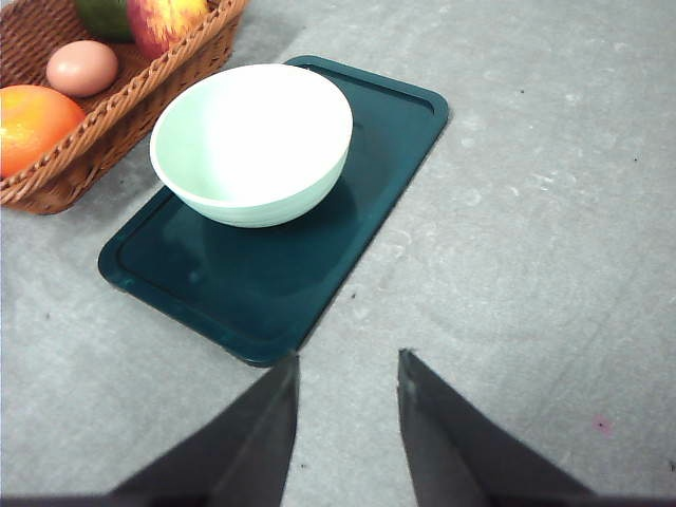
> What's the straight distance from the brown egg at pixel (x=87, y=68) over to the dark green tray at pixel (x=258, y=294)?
25.6 cm
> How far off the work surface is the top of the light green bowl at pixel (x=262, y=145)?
6.3 cm
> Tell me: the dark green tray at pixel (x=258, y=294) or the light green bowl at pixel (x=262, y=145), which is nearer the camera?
the dark green tray
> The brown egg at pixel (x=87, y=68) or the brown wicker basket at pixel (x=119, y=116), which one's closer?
the brown wicker basket
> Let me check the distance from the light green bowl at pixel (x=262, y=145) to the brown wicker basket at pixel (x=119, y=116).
10.1 cm
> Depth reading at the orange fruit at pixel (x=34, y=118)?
33.6 cm
